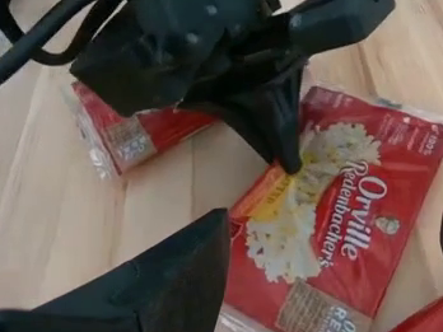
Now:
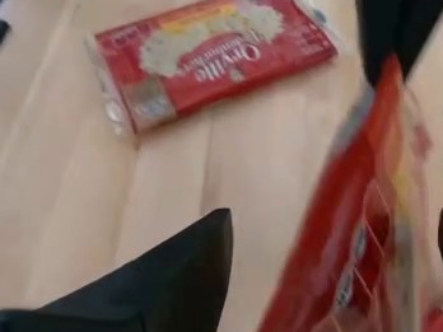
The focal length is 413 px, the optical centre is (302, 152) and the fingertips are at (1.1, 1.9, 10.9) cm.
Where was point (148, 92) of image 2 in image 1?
[127, 132]
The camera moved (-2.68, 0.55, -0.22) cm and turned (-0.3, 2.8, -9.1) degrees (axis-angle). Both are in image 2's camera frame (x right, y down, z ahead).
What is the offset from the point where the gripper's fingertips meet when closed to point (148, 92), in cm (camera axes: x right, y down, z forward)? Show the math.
In image 1: (127, 132)
Lens distortion: small
Corrected for the turn = (127, 132) rotated by (0.3, -2.8, 9.1) degrees = (108, 100)
Shift in x = 108 − 148 = -40 px
Pixels from centre = 108 − 302 = -194 px
Depth = (focal length × move right − pixels from centre × move ahead) ÷ shift = (413 × (-2.68) − (-194) × (-0.22)) ÷ (-40) = (-1106.84 − 42.68) ÷ (-40) = -1149.52 ÷ (-40) = 28.7 cm
Right of the camera = (x − centre x) × depth ÷ focal length = (148 − 302) × 28.7 ÷ 413 = -10.7 cm
Down from the camera = (y − centre y) × depth ÷ focal length = (92 − 152) × 28.7 ÷ 413 = -4.2 cm
From the fingertips = (right, down, depth) − fingertips = (-10.7, -4.2, 28.7) − (1.1, 1.9, 10.9) = (-11.8, -6.1, 17.8) cm
If I closed now, would that point be between the fingertips? no
